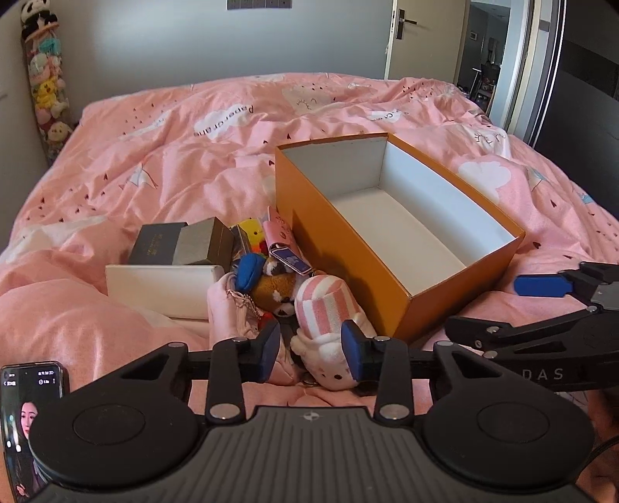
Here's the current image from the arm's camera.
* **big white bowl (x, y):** no big white bowl in view
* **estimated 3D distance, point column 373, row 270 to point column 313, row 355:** 0.094 metres
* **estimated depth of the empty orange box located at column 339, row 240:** 0.300 metres
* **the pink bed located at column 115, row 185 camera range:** 0.491 metres
